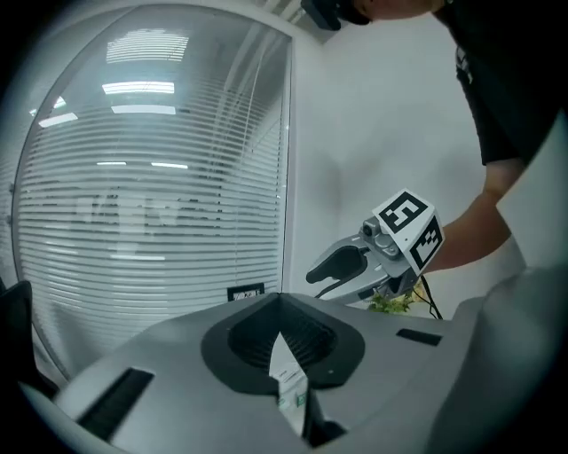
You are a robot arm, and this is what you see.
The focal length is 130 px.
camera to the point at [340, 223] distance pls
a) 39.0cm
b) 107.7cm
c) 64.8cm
c) 64.8cm
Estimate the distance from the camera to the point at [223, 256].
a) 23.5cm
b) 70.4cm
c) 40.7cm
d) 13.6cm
c) 40.7cm
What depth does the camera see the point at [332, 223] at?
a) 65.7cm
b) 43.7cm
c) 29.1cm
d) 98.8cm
a) 65.7cm
